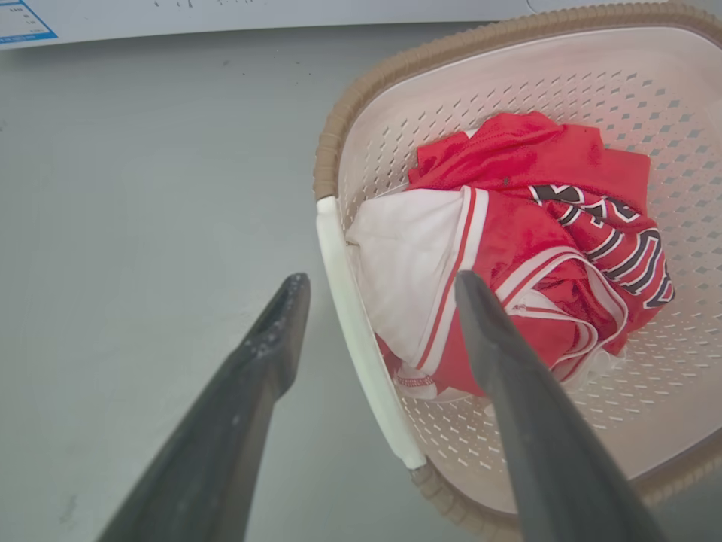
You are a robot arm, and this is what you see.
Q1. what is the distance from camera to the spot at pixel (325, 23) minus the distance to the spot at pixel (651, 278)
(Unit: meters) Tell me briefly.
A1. 0.068 metres more distance.

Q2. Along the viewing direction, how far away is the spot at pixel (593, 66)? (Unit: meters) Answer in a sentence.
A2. The camera is 0.227 metres from the spot at pixel (593, 66).

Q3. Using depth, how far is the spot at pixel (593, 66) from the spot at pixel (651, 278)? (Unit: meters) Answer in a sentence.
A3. It's about 0.156 metres.

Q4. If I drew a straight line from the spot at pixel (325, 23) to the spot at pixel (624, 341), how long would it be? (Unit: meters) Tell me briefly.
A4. 0.369 metres or so.

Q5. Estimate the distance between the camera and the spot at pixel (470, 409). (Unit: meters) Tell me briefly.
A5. 0.260 metres, roughly.

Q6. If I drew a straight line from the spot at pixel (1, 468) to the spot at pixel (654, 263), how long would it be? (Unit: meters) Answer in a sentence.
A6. I get 0.523 metres.

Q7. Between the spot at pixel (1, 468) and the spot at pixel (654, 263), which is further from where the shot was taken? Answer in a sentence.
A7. That would be the spot at pixel (1, 468).

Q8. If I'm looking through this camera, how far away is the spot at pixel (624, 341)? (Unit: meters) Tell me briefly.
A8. Approximately 0.276 metres.

